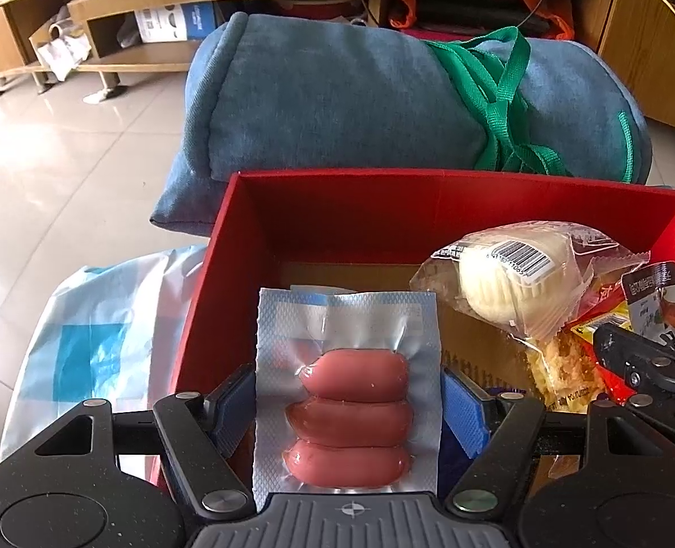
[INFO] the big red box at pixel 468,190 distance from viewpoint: 218 millimeters
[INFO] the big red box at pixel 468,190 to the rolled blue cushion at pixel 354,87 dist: 98 millimeters
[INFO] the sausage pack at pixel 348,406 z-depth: 133 millimeters
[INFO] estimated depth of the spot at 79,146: 842 millimeters
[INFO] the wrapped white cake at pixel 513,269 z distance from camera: 169 millimeters
